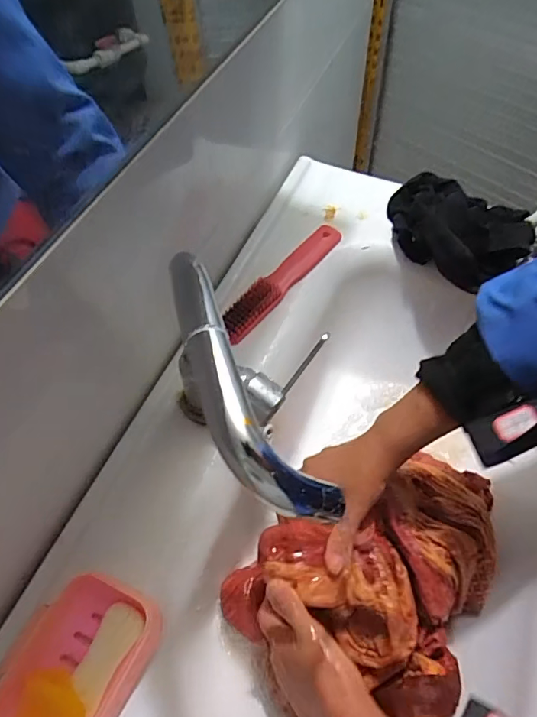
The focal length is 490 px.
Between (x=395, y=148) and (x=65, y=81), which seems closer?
(x=65, y=81)

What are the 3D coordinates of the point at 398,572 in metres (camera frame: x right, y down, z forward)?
(0.114, 0.188, 0.418)

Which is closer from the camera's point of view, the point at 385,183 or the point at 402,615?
the point at 402,615

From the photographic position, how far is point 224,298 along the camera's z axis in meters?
0.55

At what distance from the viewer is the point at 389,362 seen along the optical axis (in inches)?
24.83

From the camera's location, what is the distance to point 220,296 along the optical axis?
0.56m

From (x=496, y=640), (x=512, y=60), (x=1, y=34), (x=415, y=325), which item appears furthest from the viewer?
(x=512, y=60)

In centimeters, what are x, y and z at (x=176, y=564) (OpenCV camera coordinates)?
(-8.0, 18.2, 42.3)

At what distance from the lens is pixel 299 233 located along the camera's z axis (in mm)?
628

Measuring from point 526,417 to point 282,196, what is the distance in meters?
0.43

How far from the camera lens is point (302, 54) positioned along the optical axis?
31.81 inches

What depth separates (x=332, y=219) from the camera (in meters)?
0.65

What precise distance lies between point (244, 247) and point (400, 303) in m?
0.21

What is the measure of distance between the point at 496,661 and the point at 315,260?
17.50 inches

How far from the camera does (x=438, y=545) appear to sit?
1.381 ft

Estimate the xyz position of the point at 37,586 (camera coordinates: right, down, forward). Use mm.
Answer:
(-187, 186, 390)

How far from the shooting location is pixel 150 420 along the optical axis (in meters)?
0.48

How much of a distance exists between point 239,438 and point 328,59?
2.773 feet

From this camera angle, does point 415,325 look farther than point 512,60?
No

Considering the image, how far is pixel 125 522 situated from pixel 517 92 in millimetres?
862

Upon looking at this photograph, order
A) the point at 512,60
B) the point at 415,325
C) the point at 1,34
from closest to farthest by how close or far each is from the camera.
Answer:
the point at 1,34
the point at 415,325
the point at 512,60

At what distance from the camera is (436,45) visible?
84.5 cm

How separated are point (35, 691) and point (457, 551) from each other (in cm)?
34.6
